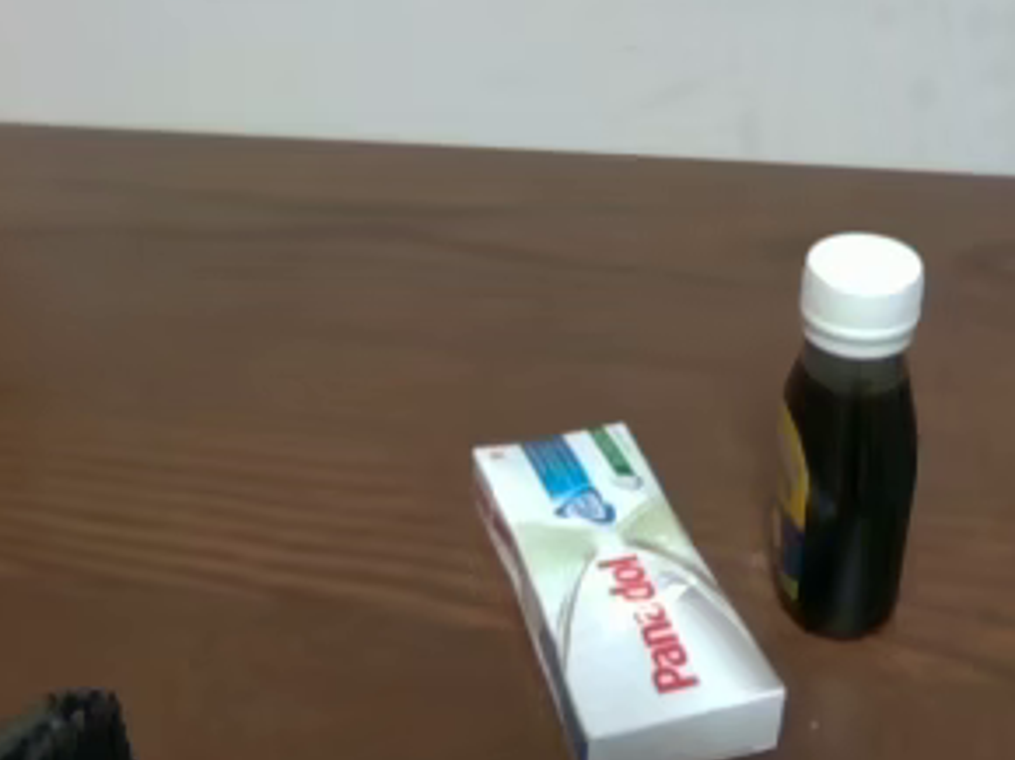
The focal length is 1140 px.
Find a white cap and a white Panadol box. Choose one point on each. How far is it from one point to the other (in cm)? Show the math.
White cap: pixel (866, 267), depth ≈ 27.7 cm
White Panadol box: pixel (656, 670), depth ≈ 27.6 cm
Offset in the image plane ≈ 11.0 cm
Depth offset = 27.7 - 27.6 = 0.1 cm
Straight-line distance = sqrt(offset in the image plane^2 + depth offset^2) = sqrt(11.0^2 + 0.1^2) = 11.0 cm
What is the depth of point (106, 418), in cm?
41.6
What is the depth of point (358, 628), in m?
0.327
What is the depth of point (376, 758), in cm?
28.9
